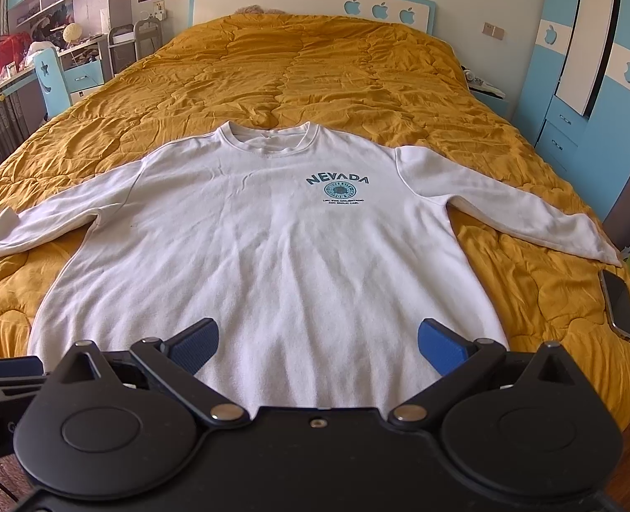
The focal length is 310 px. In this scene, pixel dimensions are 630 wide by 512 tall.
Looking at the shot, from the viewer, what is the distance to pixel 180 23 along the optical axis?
1.469 metres

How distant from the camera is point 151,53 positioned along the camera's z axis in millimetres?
1396

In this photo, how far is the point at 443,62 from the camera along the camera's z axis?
50.58 inches

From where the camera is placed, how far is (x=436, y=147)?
0.614 metres

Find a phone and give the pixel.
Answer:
(618, 305)

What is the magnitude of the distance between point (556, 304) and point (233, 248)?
44.8 centimetres

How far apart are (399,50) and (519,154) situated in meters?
1.029

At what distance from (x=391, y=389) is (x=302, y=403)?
0.255 feet

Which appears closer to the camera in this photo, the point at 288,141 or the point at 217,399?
the point at 217,399

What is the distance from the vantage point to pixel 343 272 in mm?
345

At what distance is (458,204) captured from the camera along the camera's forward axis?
17.91 inches

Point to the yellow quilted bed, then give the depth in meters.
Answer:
(317, 74), 1.051 meters

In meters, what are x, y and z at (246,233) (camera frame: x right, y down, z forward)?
(-0.087, -0.028, 0.387)

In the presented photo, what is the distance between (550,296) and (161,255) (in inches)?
20.91

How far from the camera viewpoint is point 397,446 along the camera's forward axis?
0.158ft

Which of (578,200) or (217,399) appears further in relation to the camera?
(578,200)

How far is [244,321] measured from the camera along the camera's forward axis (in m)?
0.291

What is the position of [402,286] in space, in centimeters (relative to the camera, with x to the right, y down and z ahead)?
(9.6, 3.4, 33.5)

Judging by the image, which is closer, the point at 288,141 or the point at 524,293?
the point at 524,293
